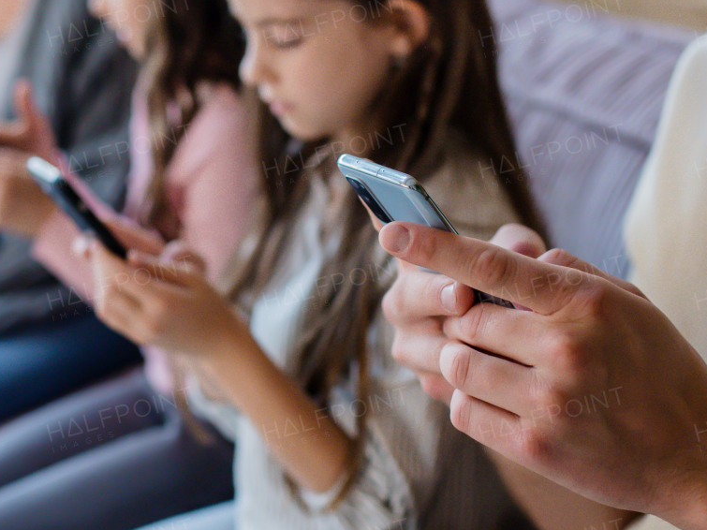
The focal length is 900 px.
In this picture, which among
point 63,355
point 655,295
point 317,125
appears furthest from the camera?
point 63,355

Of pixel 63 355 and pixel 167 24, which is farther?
pixel 63 355

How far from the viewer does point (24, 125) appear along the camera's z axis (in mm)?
1120

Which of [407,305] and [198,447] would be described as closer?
[407,305]

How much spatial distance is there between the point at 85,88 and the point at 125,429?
496 millimetres

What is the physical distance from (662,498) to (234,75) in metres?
0.74

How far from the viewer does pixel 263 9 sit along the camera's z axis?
2.39 ft

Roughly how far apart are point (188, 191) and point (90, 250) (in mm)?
230

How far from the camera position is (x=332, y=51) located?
725mm

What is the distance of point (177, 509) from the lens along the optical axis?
99cm

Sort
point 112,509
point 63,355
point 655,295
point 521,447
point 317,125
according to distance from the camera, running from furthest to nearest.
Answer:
point 63,355 > point 112,509 > point 317,125 > point 655,295 > point 521,447

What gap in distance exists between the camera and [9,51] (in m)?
1.33

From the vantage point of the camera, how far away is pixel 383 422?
2.31 feet

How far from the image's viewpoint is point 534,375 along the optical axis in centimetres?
43

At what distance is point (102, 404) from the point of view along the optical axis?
1130 mm

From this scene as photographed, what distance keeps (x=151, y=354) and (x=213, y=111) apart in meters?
0.30

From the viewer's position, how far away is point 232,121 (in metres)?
1.00

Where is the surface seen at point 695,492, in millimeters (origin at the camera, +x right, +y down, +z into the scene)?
(162, 108, 453)

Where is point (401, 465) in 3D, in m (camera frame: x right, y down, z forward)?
(0.04, 0.15, 0.69)

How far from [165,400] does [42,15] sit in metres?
0.61

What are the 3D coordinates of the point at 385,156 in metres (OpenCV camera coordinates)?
(0.03, -0.09, 0.75)

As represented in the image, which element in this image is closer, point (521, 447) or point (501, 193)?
point (521, 447)

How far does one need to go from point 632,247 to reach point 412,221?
11.4 inches
